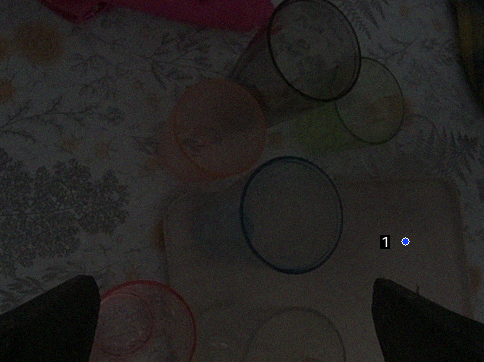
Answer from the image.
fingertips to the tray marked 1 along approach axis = 252 millimeters
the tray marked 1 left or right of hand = right
